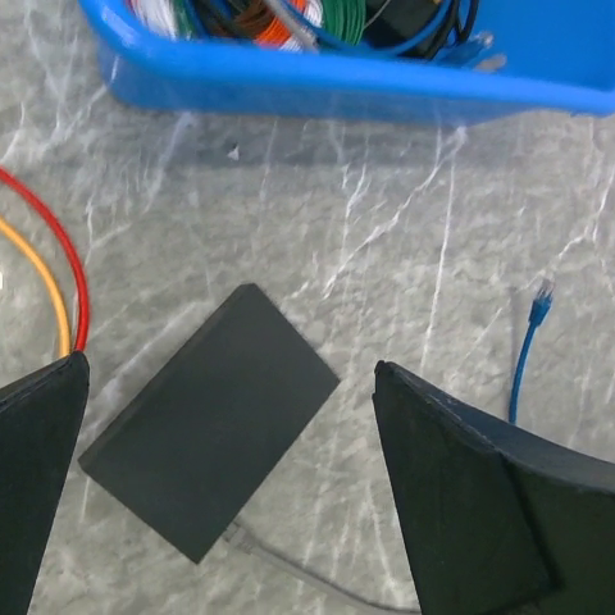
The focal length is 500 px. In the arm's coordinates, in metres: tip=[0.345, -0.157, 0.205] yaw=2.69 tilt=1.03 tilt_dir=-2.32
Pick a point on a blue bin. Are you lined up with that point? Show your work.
Blue bin: pixel (572, 50)
Where the gripper would land if it went straight down: (109, 358)
Gap right in the image ≈ 0.322 m
Gap up in the image ≈ 0.242 m
Image right, in the arm's axes = (cos(yaw), sin(yaw)) = (cos(2.69), sin(2.69)) = (-0.900, 0.436)
Image up, in the arm's axes = (-sin(yaw), cos(yaw)) = (-0.436, -0.900)
Move = gap right * image right + gap up * image up = 0.322 * (-0.900, 0.436) + 0.242 * (-0.436, -0.900) = (-0.395, -0.077) m
Goal = tip + move = (0.345, -0.157) + (-0.395, -0.077) = (-0.050, -0.234) m
Distance to move = sqrt((-0.395)^2 + (-0.077)^2) = 0.402 m
Lined up (within 0.02 m)? 0.402 >= 0.02, so no
